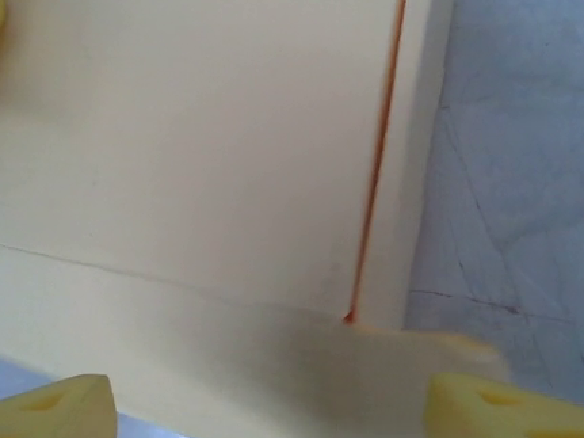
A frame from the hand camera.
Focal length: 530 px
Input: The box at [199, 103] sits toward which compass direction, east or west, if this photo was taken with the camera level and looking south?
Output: East.
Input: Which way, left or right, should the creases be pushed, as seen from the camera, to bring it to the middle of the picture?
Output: Left.
